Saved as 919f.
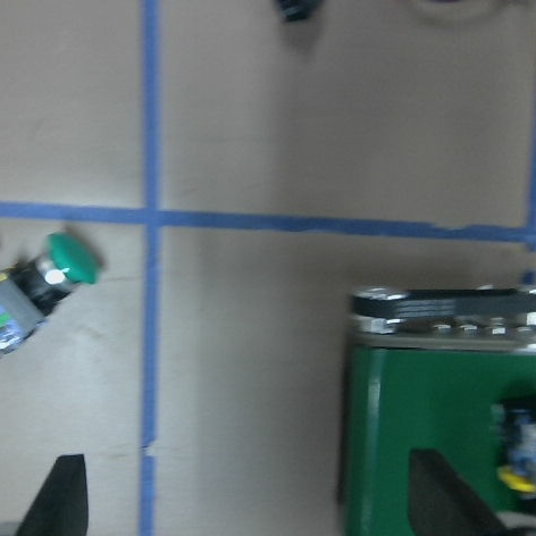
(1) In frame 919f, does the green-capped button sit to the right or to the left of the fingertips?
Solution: left
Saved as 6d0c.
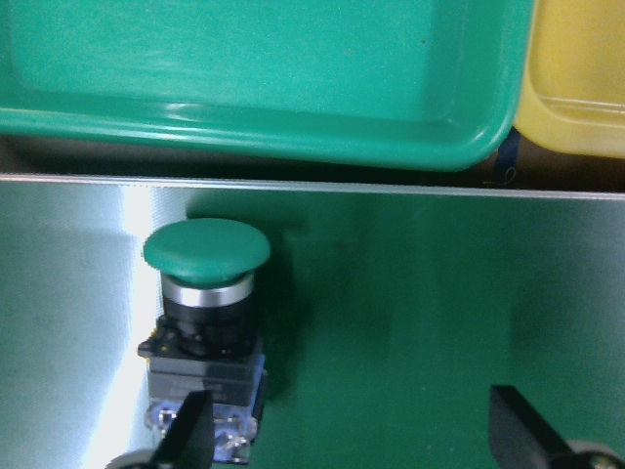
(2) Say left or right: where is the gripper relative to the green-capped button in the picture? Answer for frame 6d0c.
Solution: right
